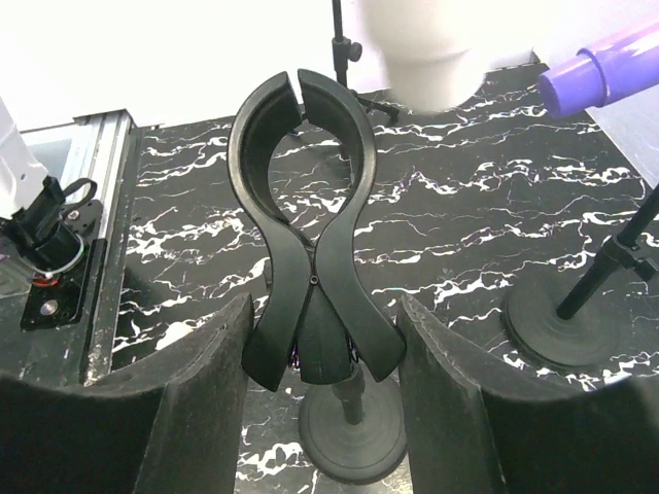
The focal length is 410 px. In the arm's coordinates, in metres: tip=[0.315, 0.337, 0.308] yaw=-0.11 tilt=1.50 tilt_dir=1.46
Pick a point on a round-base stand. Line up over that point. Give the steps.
Round-base stand: pixel (582, 340)
Spot straight below the gripper: (326, 304)
Offset right in the image: about 0.241 m
Offset up in the image: about 0.096 m, ignoring height (the point only appears below the landing spot because of the viewpoint)
Image right, in the arm's axes = (cos(yaw), sin(yaw)) = (cos(-0.11), sin(-0.11)) = (0.994, -0.110)
Image up, in the arm's axes = (-sin(yaw), cos(yaw)) = (0.110, 0.994)
Move = offset right * image right + offset up * image up = 0.241 * (0.994, -0.110) + 0.096 * (0.110, 0.994) = (0.250, 0.069) m
Goal = tip + move = (0.315, 0.337) + (0.250, 0.069) = (0.565, 0.406) m
Distance to move = sqrt(0.250^2 + 0.069^2) = 0.259 m
Lined up before moving (within 0.02 m)? 0.259 >= 0.02, so no
